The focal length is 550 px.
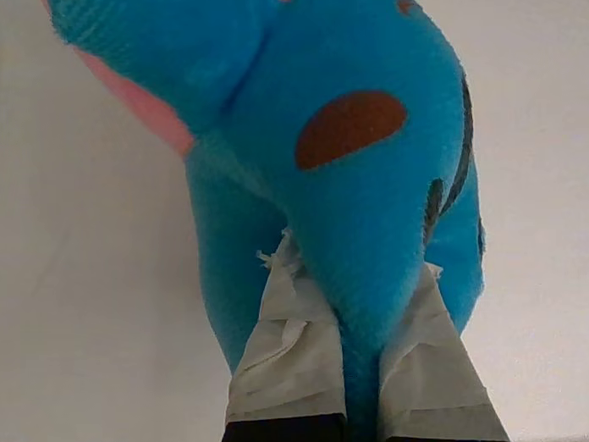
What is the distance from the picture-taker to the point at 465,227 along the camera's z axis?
143mm

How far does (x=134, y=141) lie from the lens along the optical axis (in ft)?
0.81

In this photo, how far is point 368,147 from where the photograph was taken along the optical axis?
10.8 centimetres

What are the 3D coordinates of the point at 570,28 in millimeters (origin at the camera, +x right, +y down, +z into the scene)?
(161, -112, 326)

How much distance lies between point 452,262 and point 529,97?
0.20 metres

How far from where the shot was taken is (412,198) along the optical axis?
4.24 inches

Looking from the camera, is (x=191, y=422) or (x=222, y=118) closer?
(x=222, y=118)

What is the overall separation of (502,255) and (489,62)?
0.11m

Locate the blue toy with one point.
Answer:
(343, 140)

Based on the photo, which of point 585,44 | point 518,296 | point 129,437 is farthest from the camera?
point 585,44

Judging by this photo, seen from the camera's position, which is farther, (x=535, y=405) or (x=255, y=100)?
(x=535, y=405)

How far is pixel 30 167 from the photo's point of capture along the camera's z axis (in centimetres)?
23.0

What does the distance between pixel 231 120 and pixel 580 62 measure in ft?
0.89

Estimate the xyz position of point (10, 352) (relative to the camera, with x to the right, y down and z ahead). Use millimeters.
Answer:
(-109, 51, 207)

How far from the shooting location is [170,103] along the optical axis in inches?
4.80

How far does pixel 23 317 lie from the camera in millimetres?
212

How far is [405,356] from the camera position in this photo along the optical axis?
0.305 feet

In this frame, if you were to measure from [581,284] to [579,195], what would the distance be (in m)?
0.05
